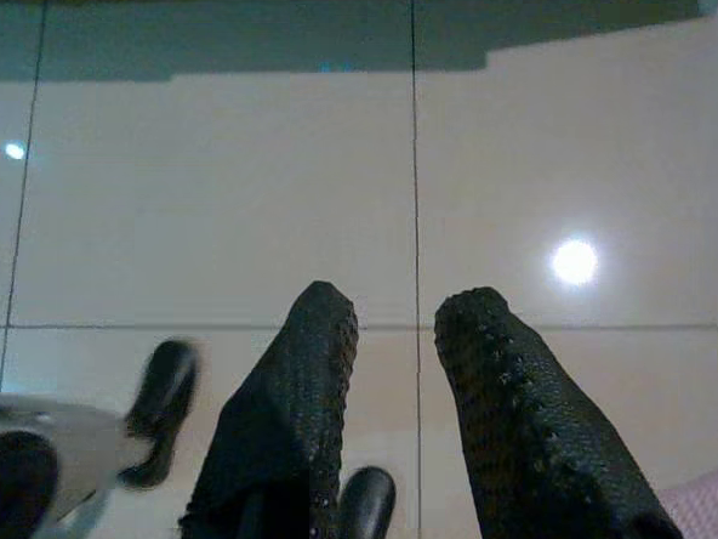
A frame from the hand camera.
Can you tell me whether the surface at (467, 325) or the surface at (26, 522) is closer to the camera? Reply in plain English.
Of the surface at (467, 325) and the surface at (26, 522), the camera is closer to the surface at (467, 325).
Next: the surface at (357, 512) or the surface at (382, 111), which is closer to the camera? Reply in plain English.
Between the surface at (357, 512) and the surface at (382, 111), the one closer to the camera is the surface at (357, 512).
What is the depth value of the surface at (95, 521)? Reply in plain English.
The surface at (95, 521) sits 64.0 cm from the camera.
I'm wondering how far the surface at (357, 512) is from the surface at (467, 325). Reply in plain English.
Straight-line distance, the surface at (467, 325) to the surface at (357, 512): 58.3 cm.
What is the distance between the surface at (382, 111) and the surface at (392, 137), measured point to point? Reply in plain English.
In the real scene, the surface at (382, 111) and the surface at (392, 137) are separated by 4.4 cm, point to point.
